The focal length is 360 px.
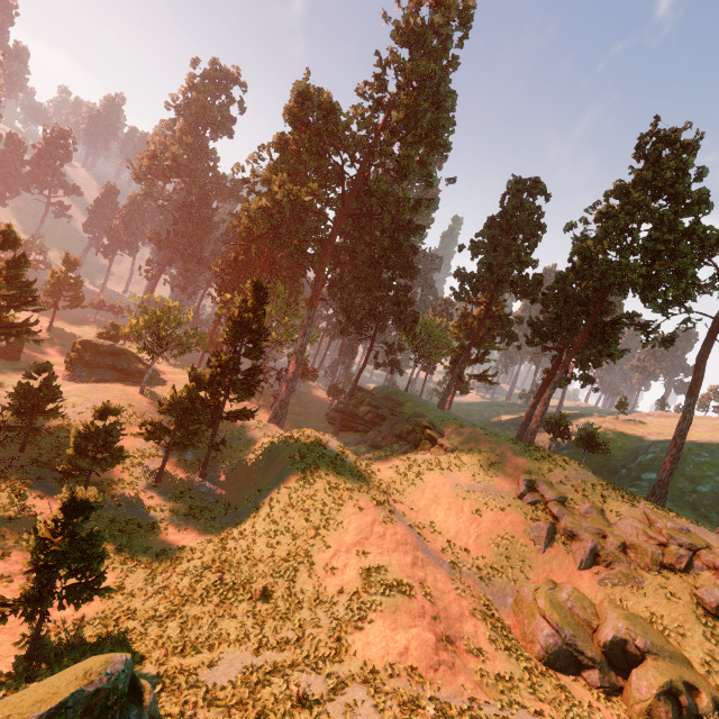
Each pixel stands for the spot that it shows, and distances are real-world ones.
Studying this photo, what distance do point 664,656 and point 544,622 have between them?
4.99 meters

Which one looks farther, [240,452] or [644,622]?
[240,452]

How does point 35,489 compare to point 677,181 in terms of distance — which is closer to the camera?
point 35,489

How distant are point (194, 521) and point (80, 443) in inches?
324

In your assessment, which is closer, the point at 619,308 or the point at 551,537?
the point at 551,537

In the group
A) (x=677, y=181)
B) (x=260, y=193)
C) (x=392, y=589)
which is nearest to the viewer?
(x=392, y=589)

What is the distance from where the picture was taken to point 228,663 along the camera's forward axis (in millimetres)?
12781

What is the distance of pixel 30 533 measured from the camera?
12.1 m

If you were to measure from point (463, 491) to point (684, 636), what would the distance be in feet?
41.5

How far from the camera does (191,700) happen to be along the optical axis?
10828 millimetres

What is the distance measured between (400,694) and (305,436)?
733 inches

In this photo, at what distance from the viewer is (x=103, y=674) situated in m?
7.16

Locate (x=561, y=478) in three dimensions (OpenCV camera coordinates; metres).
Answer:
(14.93, 8.78, 26.62)

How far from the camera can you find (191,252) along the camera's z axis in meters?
65.6

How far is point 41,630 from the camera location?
44.6 feet

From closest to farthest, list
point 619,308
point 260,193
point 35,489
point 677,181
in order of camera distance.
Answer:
point 35,489 → point 677,181 → point 260,193 → point 619,308

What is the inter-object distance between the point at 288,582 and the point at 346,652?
4.63 meters

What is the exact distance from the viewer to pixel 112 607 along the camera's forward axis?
50.1 feet

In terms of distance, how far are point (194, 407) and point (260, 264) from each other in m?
32.3

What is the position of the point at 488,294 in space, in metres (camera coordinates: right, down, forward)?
(20.99, -10.54, 58.66)

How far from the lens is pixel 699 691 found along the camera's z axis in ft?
50.7

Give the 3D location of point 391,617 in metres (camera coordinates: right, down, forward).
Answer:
(1.36, 10.98, 15.31)

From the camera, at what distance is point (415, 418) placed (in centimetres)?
3794
